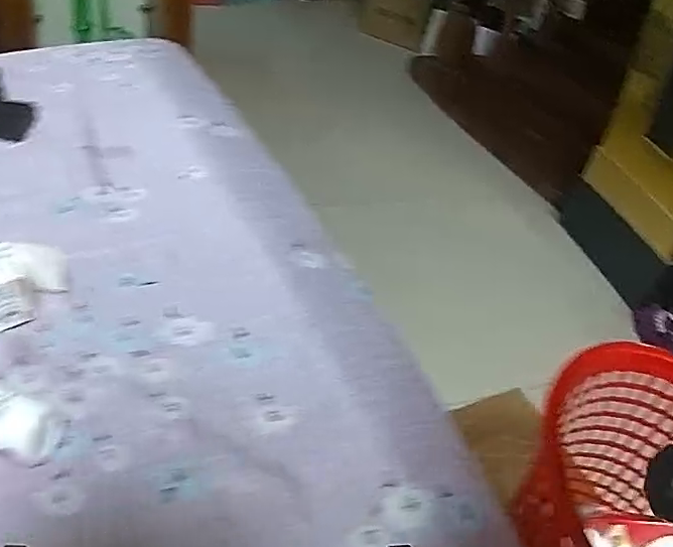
Please determine whether pixel 563,3 is closer to the camera than pixel 567,194. Answer in JSON.
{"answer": false}
how far away is pixel 640,285 from the camera in this shot
[centimetres] Answer in JSON.
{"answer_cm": 182}
What's the camera depth reading for pixel 161,118? [centimetres] Answer in JSON.
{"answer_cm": 52}
How much distance lies between pixel 612,289 and pixel 640,285, point to point? [centimetres] Answer in JSON.
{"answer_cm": 11}
Distance from camera: which is greater, pixel 45,339 or pixel 612,289? Answer in JSON.
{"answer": "pixel 612,289"}
Estimate depth: pixel 452,387. [centimetres] Answer in JSON.
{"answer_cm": 141}
